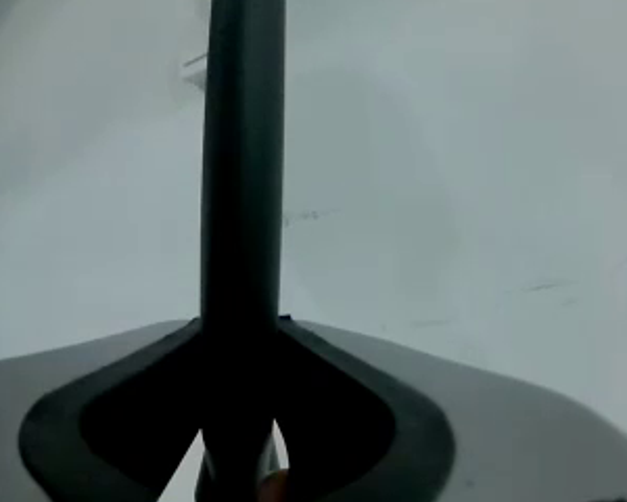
Query: Verify: the spot at pixel (x=61, y=235) has smaller depth from the camera than the spot at pixel (x=370, y=40). Return a boolean.
Result: false
Query: I want to know how far the spot at pixel (x=149, y=82) is from the camera. Reply in plain English.
Result: Somewhere near 0.436 m.
Query: The spot at pixel (x=149, y=82) is how far from the spot at pixel (x=439, y=185)? Reply in plain English.
Result: It comes to 0.479 m.
Query: Does the spot at pixel (x=193, y=281) sit beyond the 0.95 m mark from the camera? Return a boolean.
Result: false
Query: Depth of the spot at pixel (x=391, y=243) from the viewer? Reply in plain English.
Result: 0.364 m.
Query: Could you estimate how far the spot at pixel (x=439, y=185) is from the camera? Reply in plain English.
Result: Somewhere near 0.338 m.
Query: Find the distance between the spot at pixel (x=421, y=260) and the camera. Reply in plain English.
Result: That's 0.358 m.
